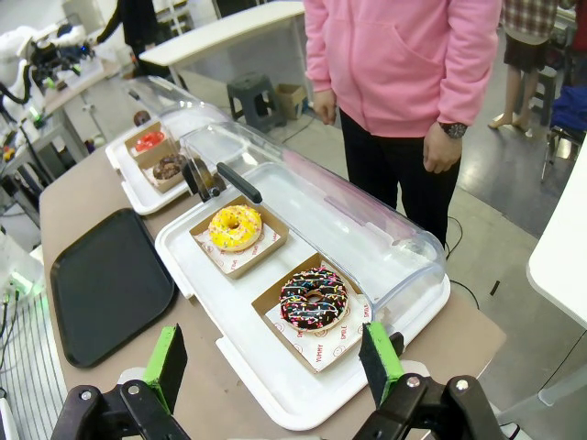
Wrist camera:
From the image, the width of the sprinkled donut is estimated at 9.7 cm.
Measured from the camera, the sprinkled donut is 43.7 cm away.
